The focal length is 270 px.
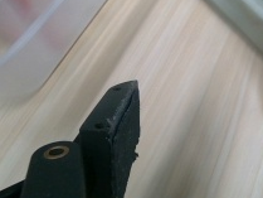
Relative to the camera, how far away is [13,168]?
0.156m

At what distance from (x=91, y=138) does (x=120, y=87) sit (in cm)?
2.8

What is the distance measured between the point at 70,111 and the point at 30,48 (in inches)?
1.82

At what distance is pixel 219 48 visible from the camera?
17.5cm

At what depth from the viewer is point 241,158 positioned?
150 millimetres

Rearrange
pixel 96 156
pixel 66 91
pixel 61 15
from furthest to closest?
pixel 66 91 > pixel 61 15 > pixel 96 156

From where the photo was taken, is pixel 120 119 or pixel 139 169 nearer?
pixel 120 119

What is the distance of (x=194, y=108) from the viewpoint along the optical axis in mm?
162

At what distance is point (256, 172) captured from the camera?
0.146 m

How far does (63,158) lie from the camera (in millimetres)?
69

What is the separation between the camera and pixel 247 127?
155 millimetres

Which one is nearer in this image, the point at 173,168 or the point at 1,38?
the point at 173,168

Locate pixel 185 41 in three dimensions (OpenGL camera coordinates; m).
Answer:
(0.036, 0.039, -0.178)

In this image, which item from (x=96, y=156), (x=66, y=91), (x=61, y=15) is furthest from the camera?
(x=66, y=91)

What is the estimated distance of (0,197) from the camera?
0.230 ft

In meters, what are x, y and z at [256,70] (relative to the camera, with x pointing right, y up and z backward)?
(0.082, 0.019, -0.168)

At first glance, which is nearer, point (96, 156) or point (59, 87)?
point (96, 156)

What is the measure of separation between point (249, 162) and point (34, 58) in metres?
0.126

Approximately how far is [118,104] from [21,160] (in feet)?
0.308

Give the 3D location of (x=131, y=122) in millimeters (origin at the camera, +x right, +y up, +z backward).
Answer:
(0, -8, -92)

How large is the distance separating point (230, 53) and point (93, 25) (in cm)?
9.3

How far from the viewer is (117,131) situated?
7.7 centimetres

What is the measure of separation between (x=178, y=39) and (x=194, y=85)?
3.4cm
